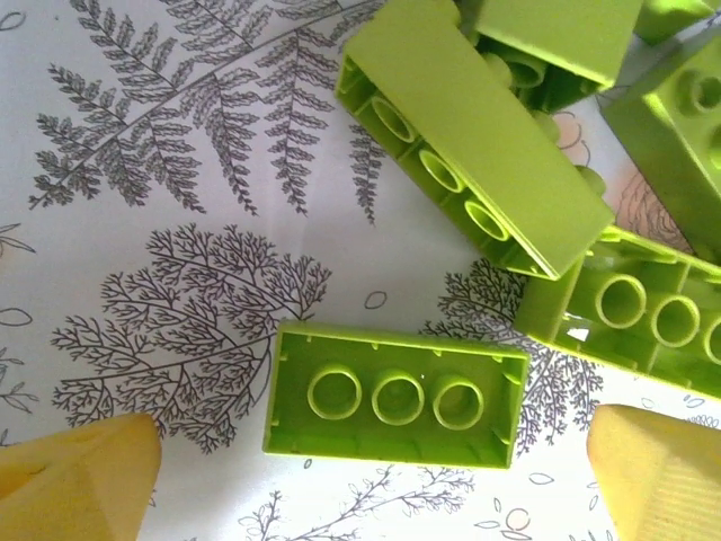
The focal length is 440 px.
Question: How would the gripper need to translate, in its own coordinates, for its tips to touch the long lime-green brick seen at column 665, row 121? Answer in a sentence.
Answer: The three-part move needed to put the fingertips on the long lime-green brick seen at column 665, row 121 is 7.2 cm right, 5.8 cm up and 4.2 cm forward.

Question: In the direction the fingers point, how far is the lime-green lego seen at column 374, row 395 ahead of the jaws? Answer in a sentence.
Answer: The fingertips would draw even with the lime-green lego seen at column 374, row 395 after a forward move of 1.7 cm.

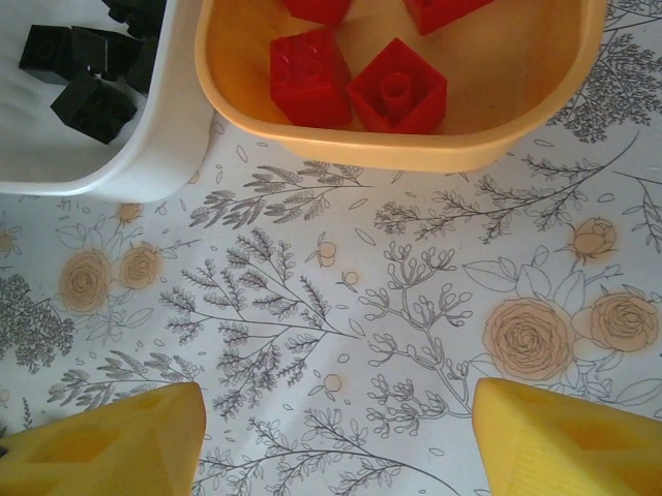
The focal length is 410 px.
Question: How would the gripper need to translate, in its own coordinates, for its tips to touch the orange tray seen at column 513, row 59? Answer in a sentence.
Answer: The three-part move needed to put the fingertips on the orange tray is 9.2 cm right, 7.3 cm up and 15.7 cm forward.

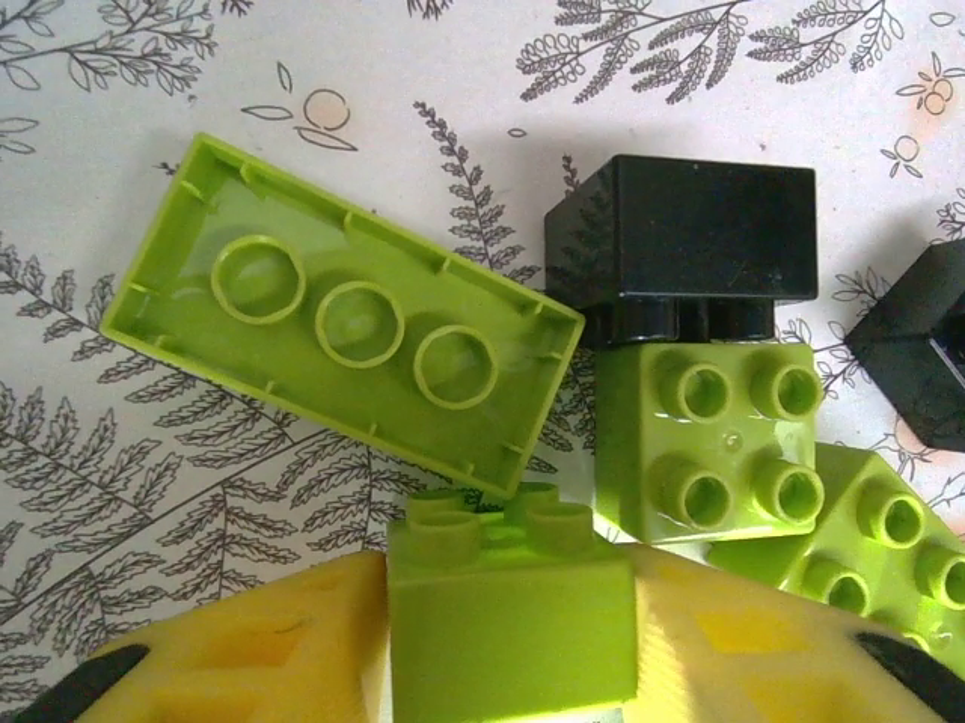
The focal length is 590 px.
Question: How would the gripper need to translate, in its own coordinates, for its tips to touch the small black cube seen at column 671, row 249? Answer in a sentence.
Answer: The three-part move needed to put the fingertips on the small black cube seen at column 671, row 249 is 2.4 cm right, 5.1 cm up and 1.0 cm forward.

